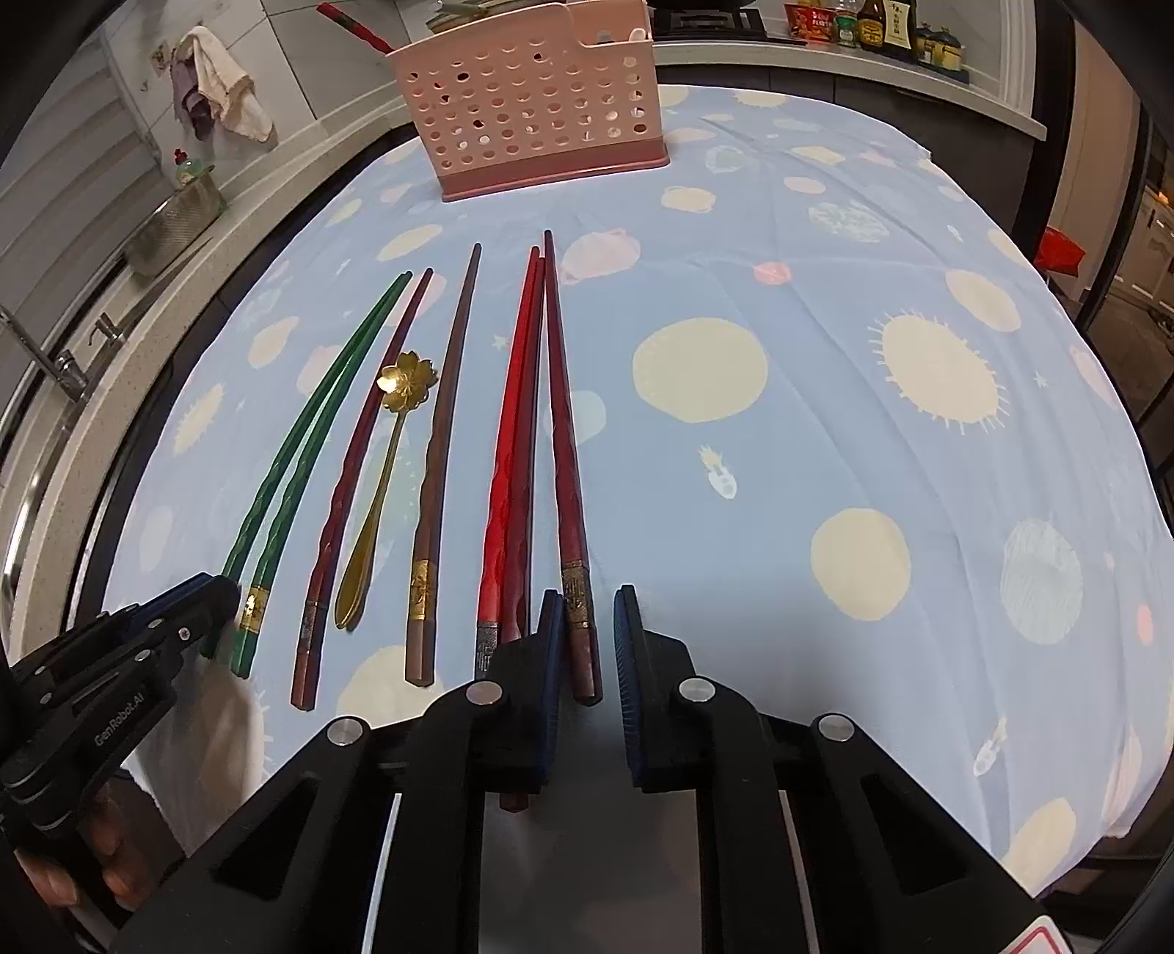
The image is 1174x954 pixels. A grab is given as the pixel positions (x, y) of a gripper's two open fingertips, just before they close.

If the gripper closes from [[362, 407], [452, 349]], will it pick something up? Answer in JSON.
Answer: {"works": true}

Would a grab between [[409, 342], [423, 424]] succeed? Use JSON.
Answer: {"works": true}

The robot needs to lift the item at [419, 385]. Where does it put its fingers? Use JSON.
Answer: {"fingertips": [[386, 437], [430, 336]]}

